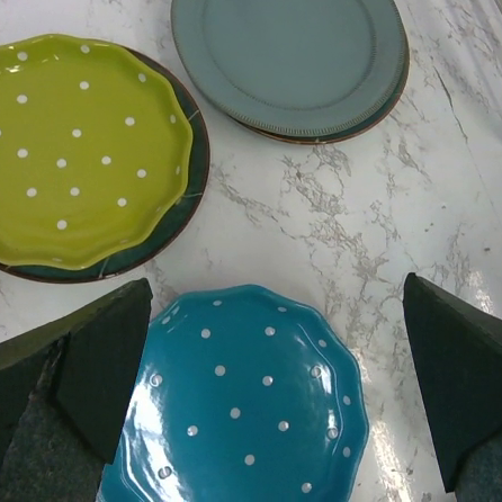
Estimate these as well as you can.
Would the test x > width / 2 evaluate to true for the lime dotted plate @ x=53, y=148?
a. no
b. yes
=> a
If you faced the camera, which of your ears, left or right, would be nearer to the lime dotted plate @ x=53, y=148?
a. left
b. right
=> b
